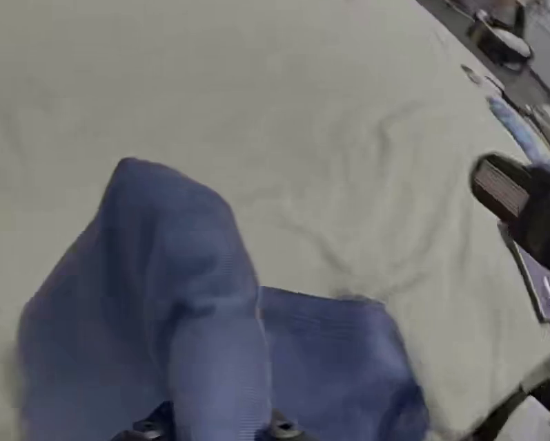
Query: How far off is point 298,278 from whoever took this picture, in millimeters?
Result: Around 325 mm.
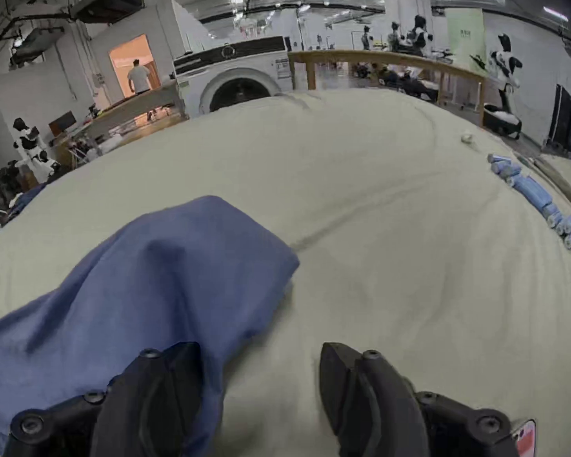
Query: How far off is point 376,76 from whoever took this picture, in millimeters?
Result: Around 4153 mm.
